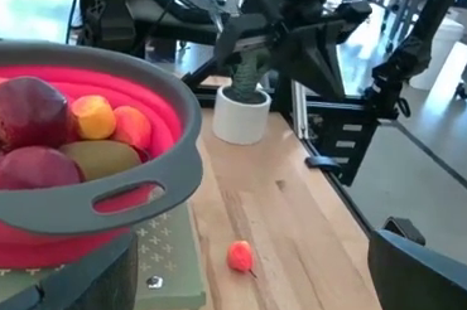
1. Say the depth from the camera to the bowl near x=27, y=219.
153 mm
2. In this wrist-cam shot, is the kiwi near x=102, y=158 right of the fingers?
No
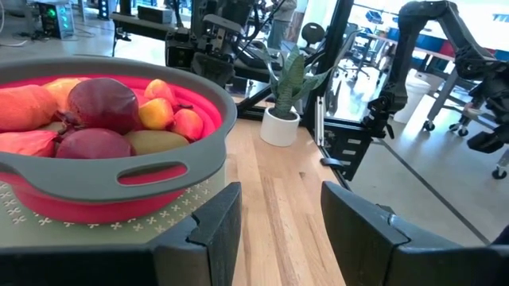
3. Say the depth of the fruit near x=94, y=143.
156 mm
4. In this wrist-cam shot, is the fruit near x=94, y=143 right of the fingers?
No
